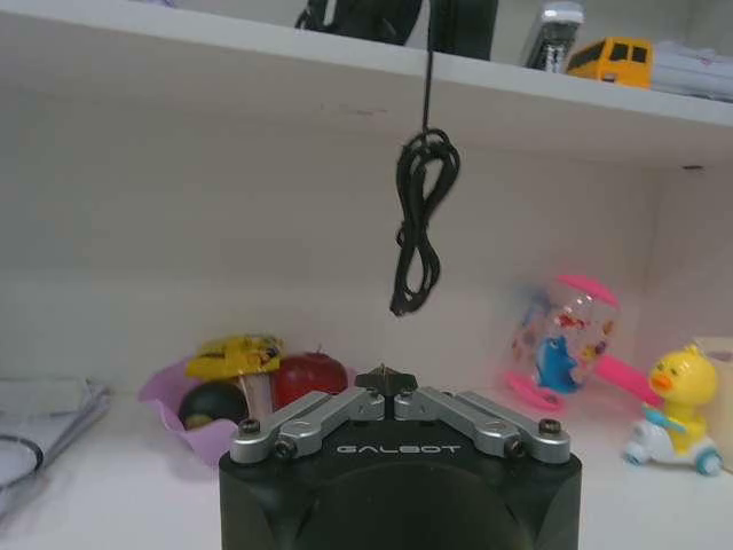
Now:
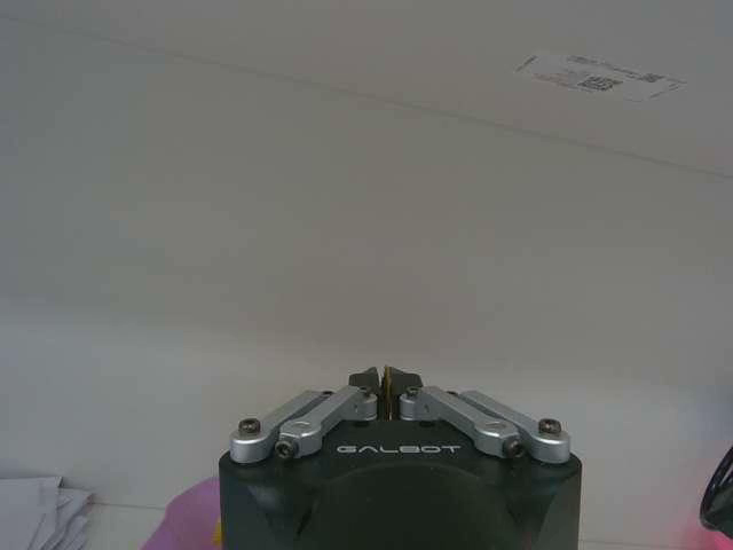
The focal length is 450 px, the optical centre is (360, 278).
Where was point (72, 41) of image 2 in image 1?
[64, 101]
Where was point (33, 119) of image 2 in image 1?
[44, 151]
